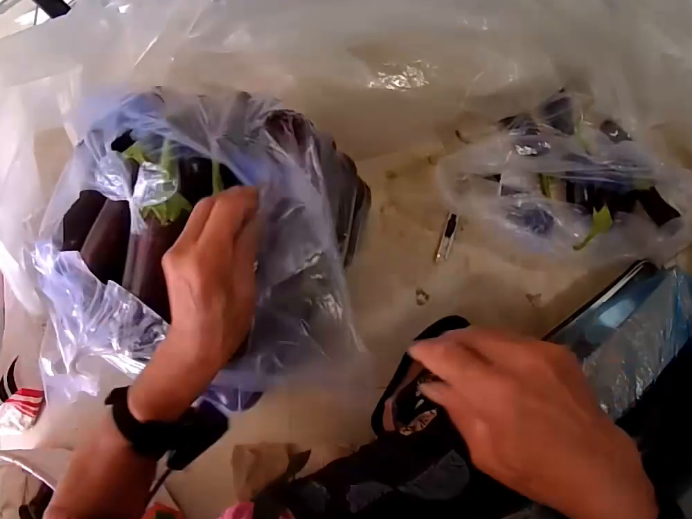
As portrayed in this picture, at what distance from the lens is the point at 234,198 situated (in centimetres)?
29.4

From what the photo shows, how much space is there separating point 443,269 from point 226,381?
451 millimetres

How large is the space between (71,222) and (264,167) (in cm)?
27.2

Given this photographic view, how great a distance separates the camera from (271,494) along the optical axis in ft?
1.26

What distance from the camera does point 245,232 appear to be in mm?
303

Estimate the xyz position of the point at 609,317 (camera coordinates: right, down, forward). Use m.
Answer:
(0.435, 0.087, 0.597)

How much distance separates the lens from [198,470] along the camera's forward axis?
2.302 feet

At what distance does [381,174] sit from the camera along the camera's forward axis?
0.76 meters

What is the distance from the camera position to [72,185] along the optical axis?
46.5cm

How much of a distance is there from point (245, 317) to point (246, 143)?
0.17 meters

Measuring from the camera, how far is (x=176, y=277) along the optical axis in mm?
279

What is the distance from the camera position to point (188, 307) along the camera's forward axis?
0.28m

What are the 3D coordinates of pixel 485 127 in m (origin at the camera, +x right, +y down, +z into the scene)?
(0.260, -0.243, 0.730)

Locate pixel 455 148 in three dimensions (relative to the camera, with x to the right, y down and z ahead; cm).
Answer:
(20.6, -20.6, 75.9)

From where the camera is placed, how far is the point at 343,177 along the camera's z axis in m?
0.53
